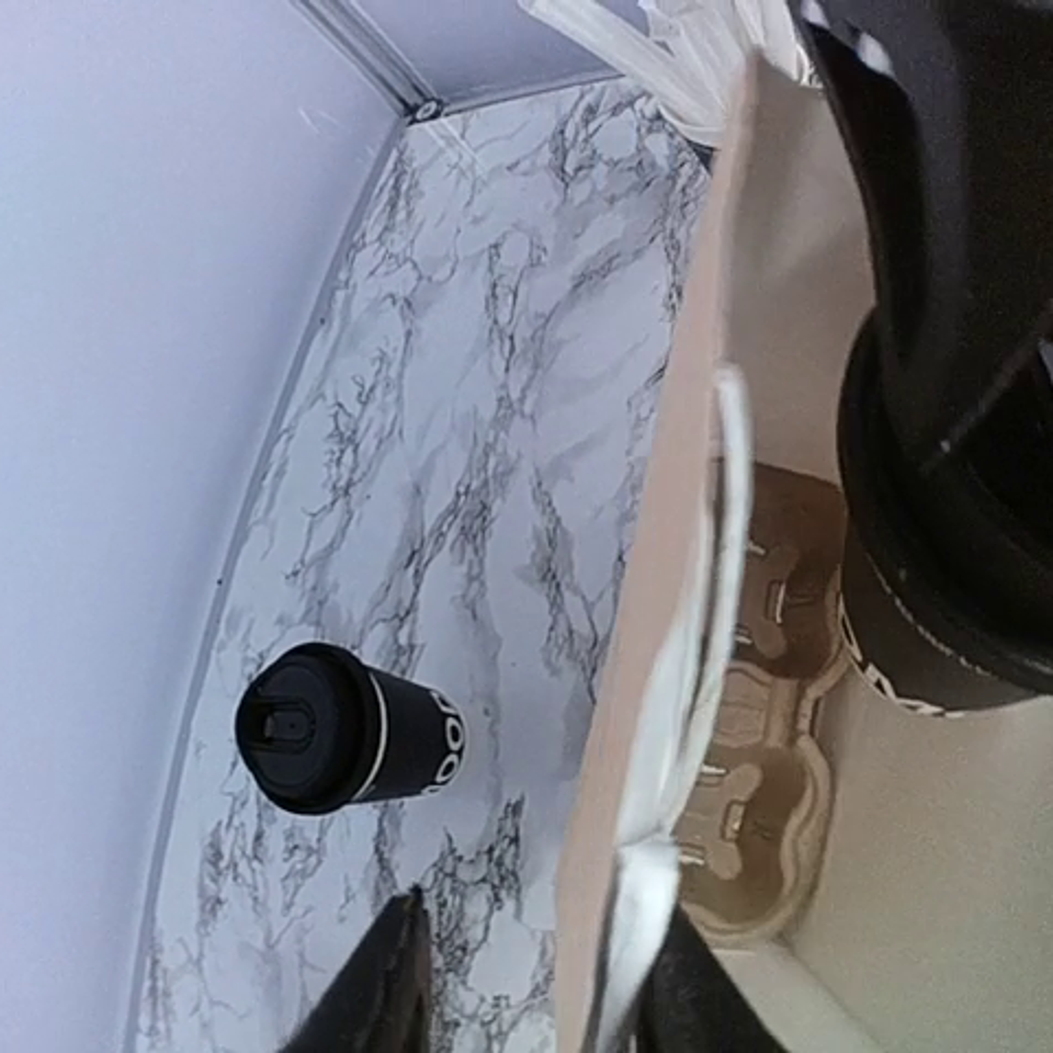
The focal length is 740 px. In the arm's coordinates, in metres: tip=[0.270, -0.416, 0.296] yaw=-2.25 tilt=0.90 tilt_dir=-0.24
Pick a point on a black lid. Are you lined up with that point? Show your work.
Black lid: at (303, 714)
Spot straight below the gripper: (805, 826)
Gap right in the image ~ -0.217 m
Gap up in the image ~ 0.062 m
Image right, in the arm's axes = (cos(yaw), sin(yaw)) = (cos(-2.25), sin(-2.25)) = (-0.628, -0.778)
Image up, in the arm's axes = (-sin(yaw), cos(yaw)) = (0.778, -0.628)
Move = gap right * image right + gap up * image up = -0.217 * (-0.628, -0.778) + 0.062 * (0.778, -0.628) = (0.185, 0.130) m
Target = tip + move = (0.270, -0.416) + (0.185, 0.130) = (0.455, -0.286) m
Length of the move = sqrt(0.185**2 + 0.130**2) = 0.226 m
Lined up (within 0.02 m)? 0.226 >= 0.02, so no
